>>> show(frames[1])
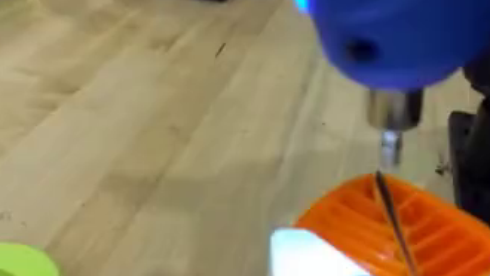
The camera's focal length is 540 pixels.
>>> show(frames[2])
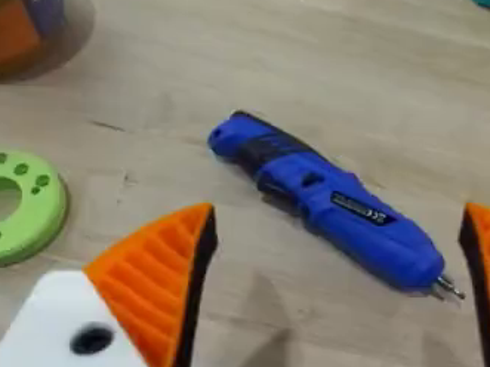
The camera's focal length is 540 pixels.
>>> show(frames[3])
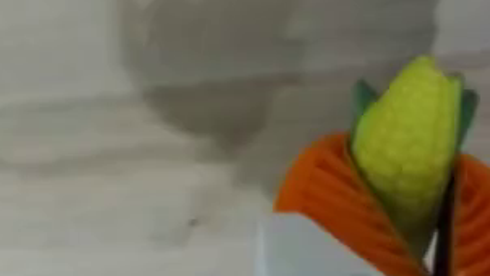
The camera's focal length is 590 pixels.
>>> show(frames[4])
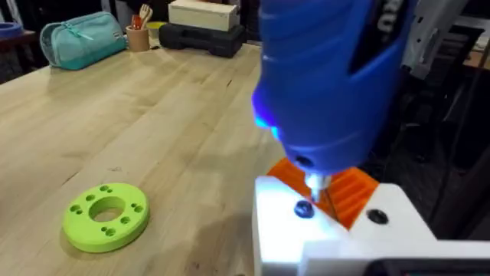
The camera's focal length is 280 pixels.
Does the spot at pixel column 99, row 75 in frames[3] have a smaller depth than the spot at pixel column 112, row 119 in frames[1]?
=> yes
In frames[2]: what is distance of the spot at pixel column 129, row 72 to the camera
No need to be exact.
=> 45 cm
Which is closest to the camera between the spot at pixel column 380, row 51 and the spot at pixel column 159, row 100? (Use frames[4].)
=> the spot at pixel column 380, row 51
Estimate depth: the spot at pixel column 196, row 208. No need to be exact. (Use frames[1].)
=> 43 cm
